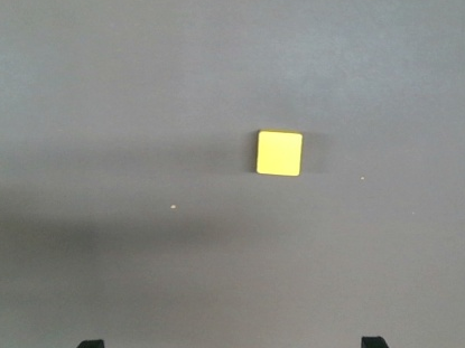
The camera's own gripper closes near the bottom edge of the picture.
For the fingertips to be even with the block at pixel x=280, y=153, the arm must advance 36 cm.
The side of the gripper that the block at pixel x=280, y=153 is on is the right.
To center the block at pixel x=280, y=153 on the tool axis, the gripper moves 4 cm right and 6 cm up.
